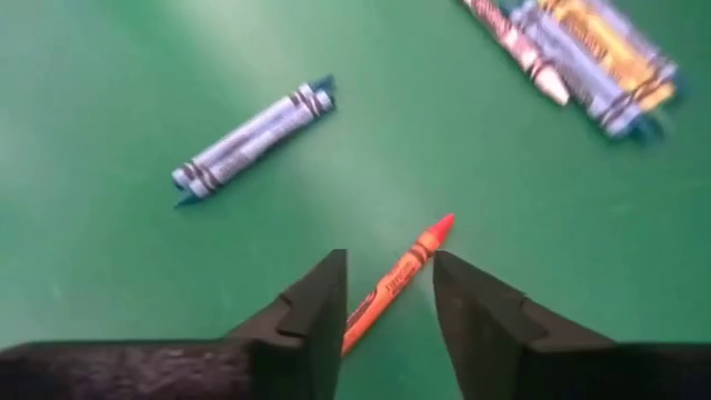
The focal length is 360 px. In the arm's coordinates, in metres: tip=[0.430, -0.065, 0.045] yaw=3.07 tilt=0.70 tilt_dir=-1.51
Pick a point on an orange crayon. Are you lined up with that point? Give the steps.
Orange crayon: at (396, 282)
Spot straight below the gripper: (395, 284)
Offset right in the picture ≈ 0.000 m
Offset up in the picture ≈ 0.001 m
Picture right, in the arm's axes = (cos(yaw), sin(yaw)) = (cos(3.07), sin(3.07)) = (-0.997, 0.072)
Picture up, in the arm's axes = (-sin(yaw), cos(yaw)) = (-0.072, -0.997)
Move = offset right · picture right + offset up · picture up = 0.000 · (-0.997, 0.072) + 0.001 · (-0.072, -0.997) = (0.000, -0.001) m
Goal = tip + move = (0.430, -0.065) + (0.000, -0.001) = (0.430, -0.066) m
Distance to move = √(0.000² + (-0.001)²) = 0.001 m
Lined up (within 0.02 m)? 0.001 < 0.02, so yes
